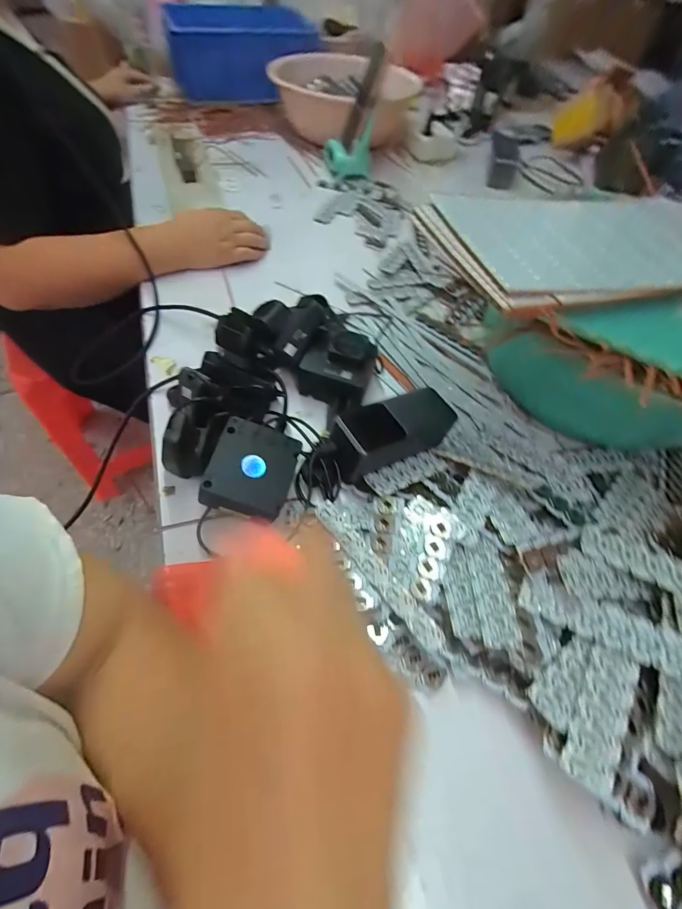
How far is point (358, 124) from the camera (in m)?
0.702
